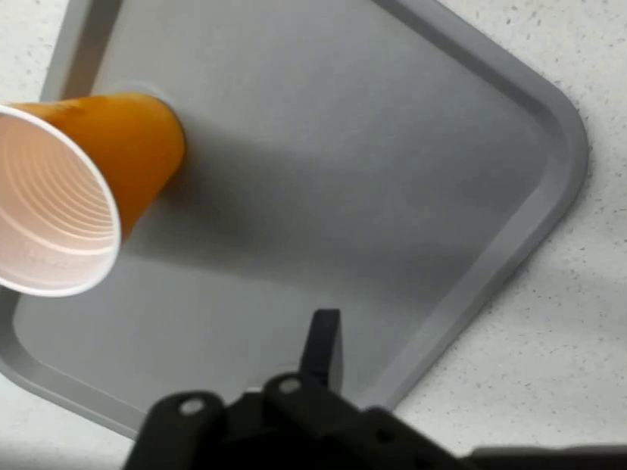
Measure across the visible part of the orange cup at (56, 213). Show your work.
Actual span ≈ 9.0 cm
Opposite edges: (48, 103), (62, 295)
Apparent span = √((62 - 48)² + (295 - 103)²) = 193 px
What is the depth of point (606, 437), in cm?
45.2
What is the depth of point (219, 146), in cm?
35.4
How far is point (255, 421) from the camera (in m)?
0.112
